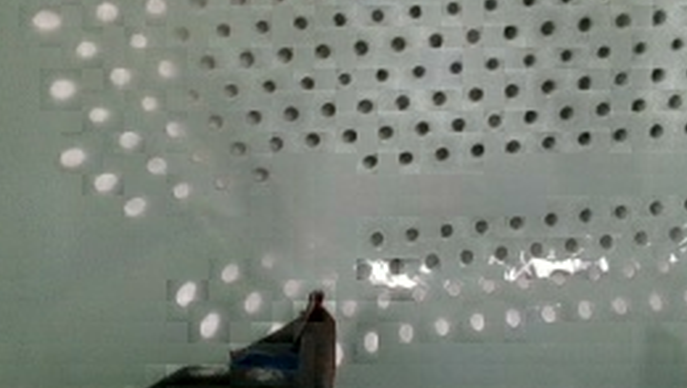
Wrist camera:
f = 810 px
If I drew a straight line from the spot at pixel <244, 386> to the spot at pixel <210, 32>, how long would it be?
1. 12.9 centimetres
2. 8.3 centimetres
2
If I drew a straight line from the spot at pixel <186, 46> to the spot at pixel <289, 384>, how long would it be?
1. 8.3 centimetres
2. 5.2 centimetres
1
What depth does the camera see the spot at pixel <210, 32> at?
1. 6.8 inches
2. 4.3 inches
1
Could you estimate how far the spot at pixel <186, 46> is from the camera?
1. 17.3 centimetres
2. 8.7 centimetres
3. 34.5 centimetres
1
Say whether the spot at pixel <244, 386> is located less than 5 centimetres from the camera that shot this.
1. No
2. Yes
1
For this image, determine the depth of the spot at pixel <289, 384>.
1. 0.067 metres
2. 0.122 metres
2
